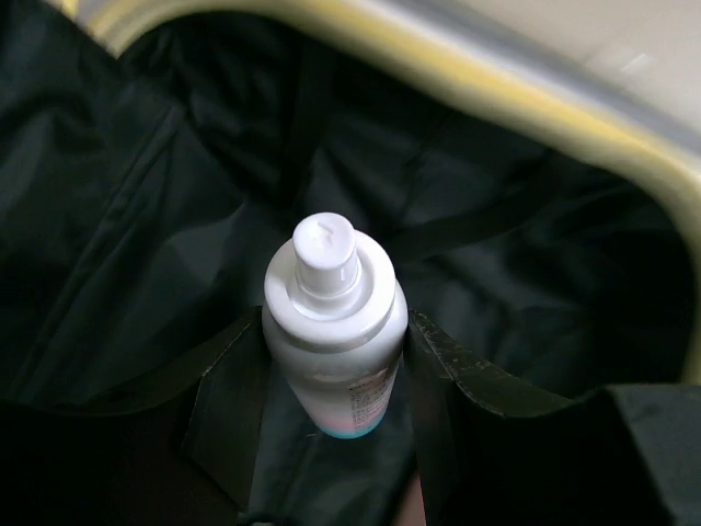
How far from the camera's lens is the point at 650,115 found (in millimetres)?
376

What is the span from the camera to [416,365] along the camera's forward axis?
0.357ft

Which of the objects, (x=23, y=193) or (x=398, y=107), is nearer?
(x=23, y=193)

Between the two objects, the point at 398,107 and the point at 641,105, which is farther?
the point at 641,105

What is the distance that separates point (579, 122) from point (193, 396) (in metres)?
0.249

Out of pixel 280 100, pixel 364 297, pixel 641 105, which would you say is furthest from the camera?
pixel 641 105

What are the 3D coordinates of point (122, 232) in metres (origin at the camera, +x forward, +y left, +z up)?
(0.270, 0.147, 0.023)

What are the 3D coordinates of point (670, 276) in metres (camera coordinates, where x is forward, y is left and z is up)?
(0.272, -0.204, -0.005)

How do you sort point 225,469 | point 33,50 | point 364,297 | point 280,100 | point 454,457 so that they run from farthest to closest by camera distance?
point 280,100 > point 33,50 > point 364,297 > point 225,469 > point 454,457

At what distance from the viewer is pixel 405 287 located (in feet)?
1.032

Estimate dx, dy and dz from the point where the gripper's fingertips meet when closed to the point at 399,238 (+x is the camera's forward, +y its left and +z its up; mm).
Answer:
(153, -38, 38)

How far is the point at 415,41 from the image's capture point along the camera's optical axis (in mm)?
239

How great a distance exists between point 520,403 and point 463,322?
0.252 metres

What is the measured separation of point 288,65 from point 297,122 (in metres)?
0.036

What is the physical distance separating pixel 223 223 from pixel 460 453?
268 mm

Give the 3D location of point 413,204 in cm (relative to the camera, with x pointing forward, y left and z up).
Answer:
(30.0, -4.2, 4.5)

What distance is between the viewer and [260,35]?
0.258 metres

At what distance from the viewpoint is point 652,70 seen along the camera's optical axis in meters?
0.341

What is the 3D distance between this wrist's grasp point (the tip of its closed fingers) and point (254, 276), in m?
0.168

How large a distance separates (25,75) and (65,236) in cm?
8.5

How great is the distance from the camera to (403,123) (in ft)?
0.961

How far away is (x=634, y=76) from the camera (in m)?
0.354

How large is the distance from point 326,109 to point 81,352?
22.3cm

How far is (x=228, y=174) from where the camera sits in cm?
29.9

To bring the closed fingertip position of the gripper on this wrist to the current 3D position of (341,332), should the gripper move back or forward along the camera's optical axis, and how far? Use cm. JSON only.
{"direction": "back", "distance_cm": 3.8}

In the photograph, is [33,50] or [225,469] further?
[33,50]

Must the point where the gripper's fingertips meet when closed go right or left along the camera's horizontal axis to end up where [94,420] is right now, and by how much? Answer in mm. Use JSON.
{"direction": "left", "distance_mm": 22}
